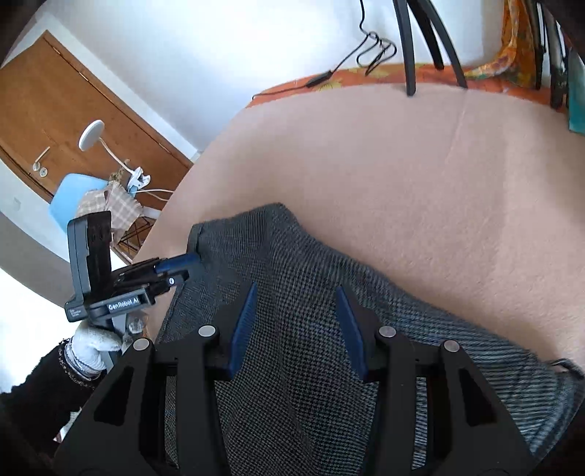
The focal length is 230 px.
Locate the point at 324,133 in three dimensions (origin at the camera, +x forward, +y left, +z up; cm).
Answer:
(28.6, -4.5, 13.8)

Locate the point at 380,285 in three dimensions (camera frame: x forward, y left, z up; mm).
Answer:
(145, -61, -36)

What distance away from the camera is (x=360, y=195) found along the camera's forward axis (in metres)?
0.213

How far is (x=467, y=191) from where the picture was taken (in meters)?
0.152

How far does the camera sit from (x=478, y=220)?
0.452ft

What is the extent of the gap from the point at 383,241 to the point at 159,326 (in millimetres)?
297

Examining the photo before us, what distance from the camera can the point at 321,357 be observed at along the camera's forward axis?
5.09 inches

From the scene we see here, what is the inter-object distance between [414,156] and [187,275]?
273mm

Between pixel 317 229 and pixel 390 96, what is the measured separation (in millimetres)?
223

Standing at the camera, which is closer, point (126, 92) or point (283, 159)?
point (283, 159)

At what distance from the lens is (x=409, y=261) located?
162 millimetres

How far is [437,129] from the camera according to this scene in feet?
0.633

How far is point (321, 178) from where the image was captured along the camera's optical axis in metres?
0.251

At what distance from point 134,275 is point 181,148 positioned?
5.284 feet

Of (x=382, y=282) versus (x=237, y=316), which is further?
(x=382, y=282)

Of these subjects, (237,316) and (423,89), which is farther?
(423,89)

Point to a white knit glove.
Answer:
(93, 344)

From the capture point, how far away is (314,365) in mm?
127
